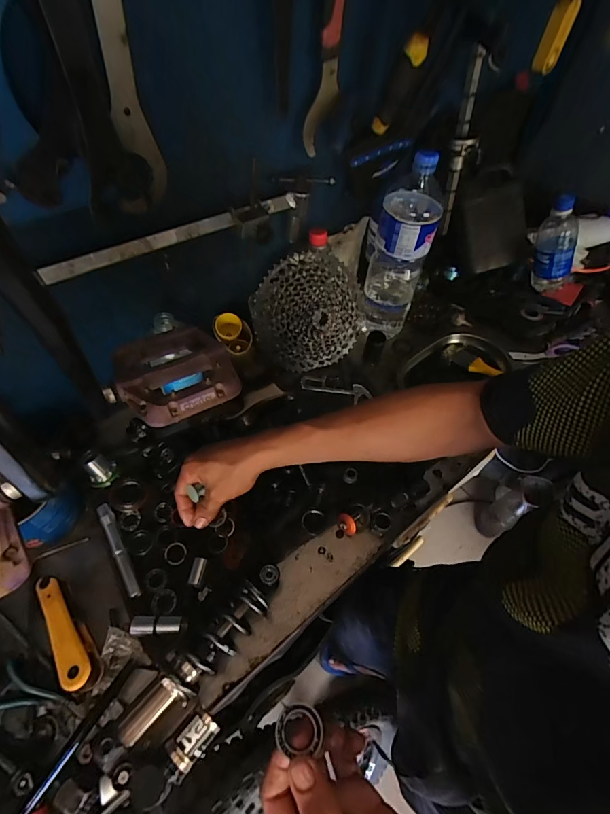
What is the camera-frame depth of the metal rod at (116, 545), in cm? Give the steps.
Opposite edges: (102, 504), (135, 598)
Real size across the view ≈ 12.7 cm
Size in the image = sqrt((135 - 102)^2 + (598 - 504)^2) = 100 px
Focal length ≈ 390 px
Depth = focal length * real size / size in the image = 390 * 12.7 / 100 = 49.5 cm
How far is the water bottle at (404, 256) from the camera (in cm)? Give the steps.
Opposite edges: (431, 150), (370, 331)
Real size across the view ≈ 32.2 cm
Size in the image = sqrt((431 - 370)^2 + (331 - 150)^2) = 191 px
Depth = focal length * real size / size in the image = 390 * 32.2 / 191 = 65.7 cm
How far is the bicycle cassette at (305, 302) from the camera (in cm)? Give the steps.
Opposite edges: (308, 248), (308, 372)
Real size across the view ≈ 20.6 cm
Size in the image = 372 - 248 = 124 px
Depth = focal length * real size / size in the image = 390 * 20.6 / 124 = 64.8 cm
